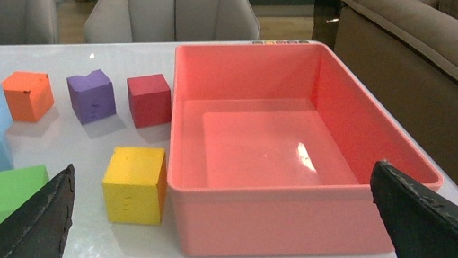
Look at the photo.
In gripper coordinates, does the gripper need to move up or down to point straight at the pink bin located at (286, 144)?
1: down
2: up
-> 1
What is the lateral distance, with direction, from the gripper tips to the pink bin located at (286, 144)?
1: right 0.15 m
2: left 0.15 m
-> 1
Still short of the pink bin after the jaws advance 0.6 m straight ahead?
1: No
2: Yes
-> 1
